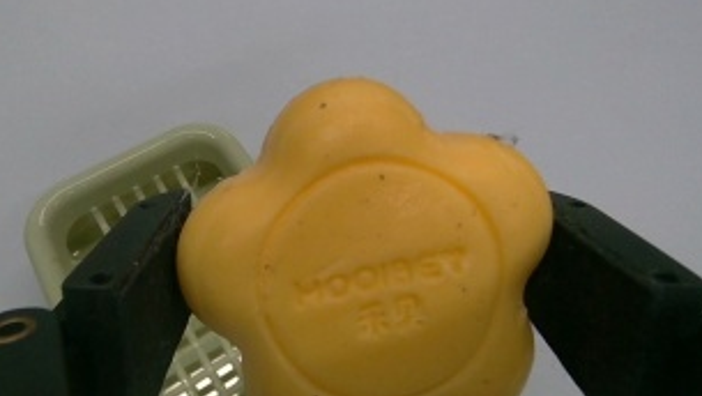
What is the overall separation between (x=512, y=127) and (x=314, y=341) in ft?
0.678

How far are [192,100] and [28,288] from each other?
11.0 cm

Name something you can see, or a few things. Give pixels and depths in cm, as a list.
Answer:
- orange flower-shaped soap [367, 268]: 7.2 cm
- pale green soap dish [116, 199]: 18.5 cm

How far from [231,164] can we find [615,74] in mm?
214

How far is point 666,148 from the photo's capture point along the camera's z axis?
0.260 metres

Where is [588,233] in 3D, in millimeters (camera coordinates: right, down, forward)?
(38, 6, 84)

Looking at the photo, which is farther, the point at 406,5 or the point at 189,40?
the point at 406,5

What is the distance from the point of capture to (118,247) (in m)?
0.074

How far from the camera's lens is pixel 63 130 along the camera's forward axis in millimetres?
220

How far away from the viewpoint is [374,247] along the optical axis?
0.072 m

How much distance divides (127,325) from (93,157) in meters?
0.177

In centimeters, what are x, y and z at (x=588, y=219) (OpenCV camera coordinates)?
(4.0, 0.4, 8.9)

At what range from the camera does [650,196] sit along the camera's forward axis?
24.5cm

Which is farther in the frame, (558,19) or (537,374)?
(558,19)

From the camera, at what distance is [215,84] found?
0.799ft

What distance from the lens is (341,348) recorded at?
73 millimetres

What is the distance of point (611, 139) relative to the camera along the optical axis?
25.8cm

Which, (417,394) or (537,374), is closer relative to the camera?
(417,394)
